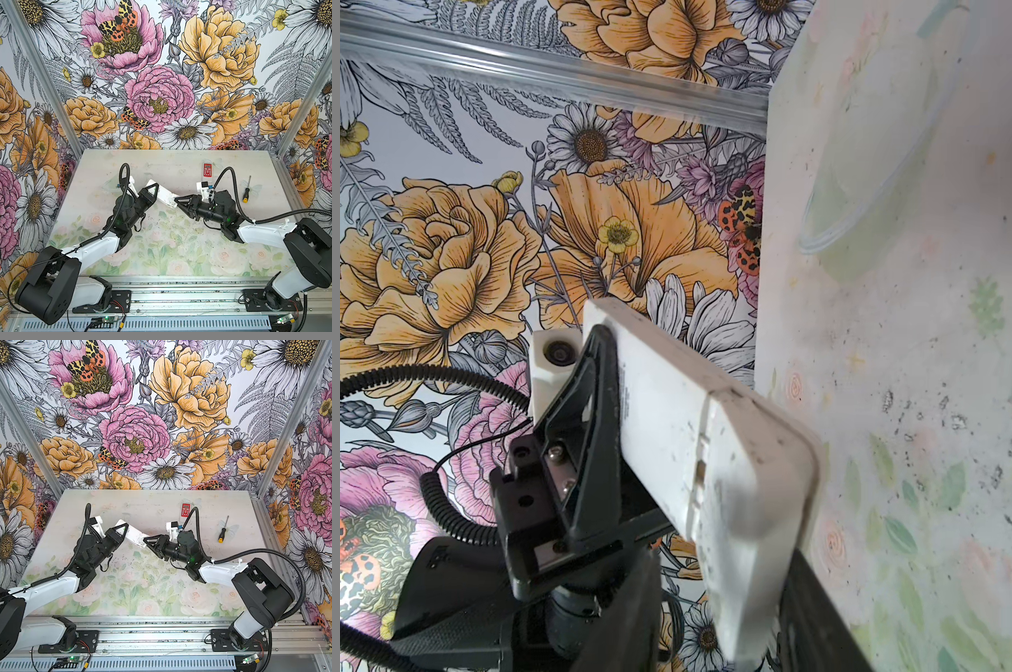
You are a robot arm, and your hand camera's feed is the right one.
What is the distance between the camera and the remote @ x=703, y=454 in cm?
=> Close to 11.4 cm.
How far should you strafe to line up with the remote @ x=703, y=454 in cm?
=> Something like 0.3 cm left.
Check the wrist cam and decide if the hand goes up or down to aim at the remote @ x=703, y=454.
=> Nudge it up.
